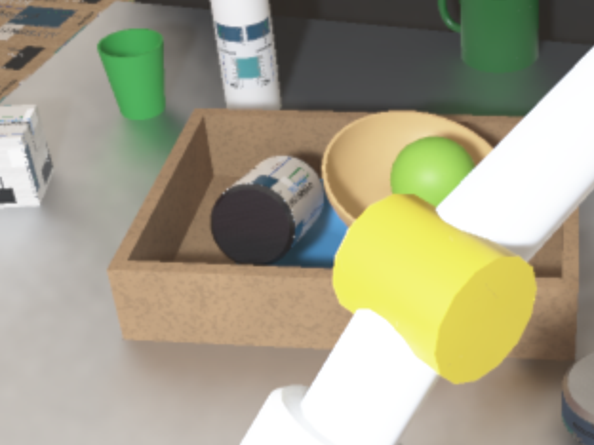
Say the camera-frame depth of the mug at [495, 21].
130.2 centimeters.
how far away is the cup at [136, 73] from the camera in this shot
128.3 centimeters.
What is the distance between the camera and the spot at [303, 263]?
107.0 centimeters.
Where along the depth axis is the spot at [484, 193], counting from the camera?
46.8 centimeters.
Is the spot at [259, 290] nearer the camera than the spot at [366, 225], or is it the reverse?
The spot at [366, 225].
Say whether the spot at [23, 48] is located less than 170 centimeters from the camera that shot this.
No.
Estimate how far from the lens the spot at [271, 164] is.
105.2 centimeters.
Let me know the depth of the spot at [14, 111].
120.0 centimeters.
